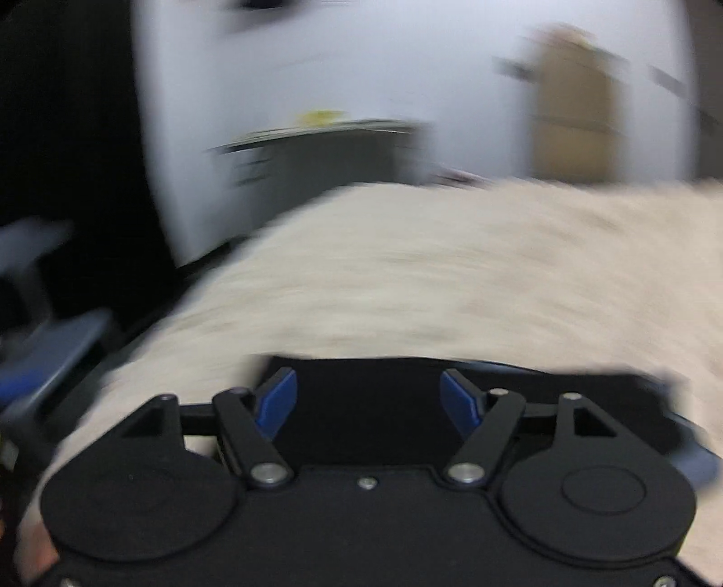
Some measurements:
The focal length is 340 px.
What is the depth value of pixel (277, 203)? Measure in cm.
Answer:
Approximately 198.5 cm.
Say which is nearer to the lens: the black cloth at (370, 388) or pixel (183, 350).
Answer:
The black cloth at (370, 388).
How far does pixel (453, 164) lie from the point of view of this shot? Measure in cm.
Answer:
Approximately 158.1 cm.
Is pixel (607, 217) less than 25 cm from the camera? Return a boolean.
Answer:
False
Compared with pixel (274, 160), is pixel (550, 300) closer to the camera? Return a boolean.
Answer:
True
